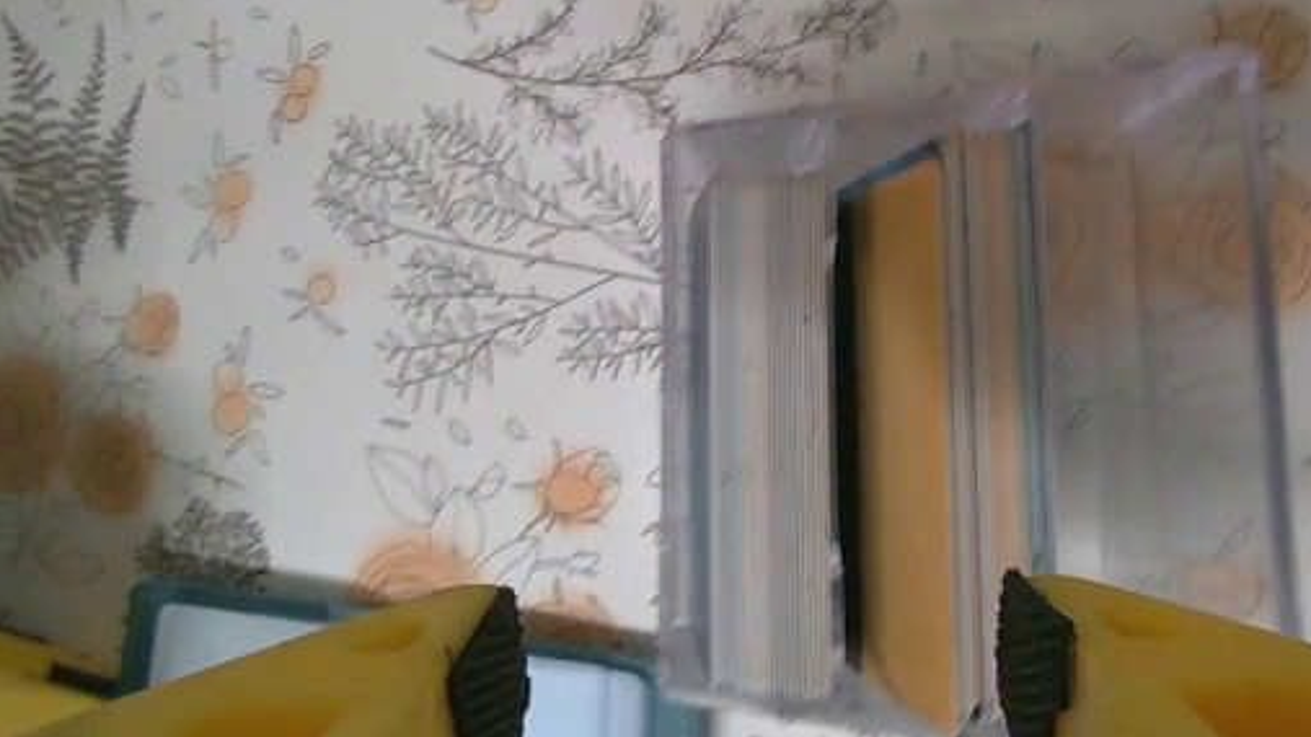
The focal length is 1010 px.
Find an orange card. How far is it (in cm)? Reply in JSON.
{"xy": [911, 422], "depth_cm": 15.6}
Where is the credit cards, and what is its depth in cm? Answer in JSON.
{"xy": [784, 399], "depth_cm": 16.5}
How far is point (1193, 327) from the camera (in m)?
0.200
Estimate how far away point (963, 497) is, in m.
0.150
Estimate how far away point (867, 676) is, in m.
0.159
